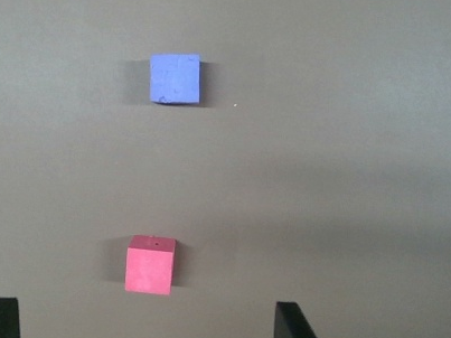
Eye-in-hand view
To drag a selection box from the center of the purple cube at pixel x=177, y=77 to the center of the red-pink cube at pixel x=150, y=264 in top-origin pixel coordinates, would the y displacement be negative or positive?
positive
Pulling the red-pink cube at pixel x=150, y=264 to centre it in the picture: is the trailing edge its left or right side?
left
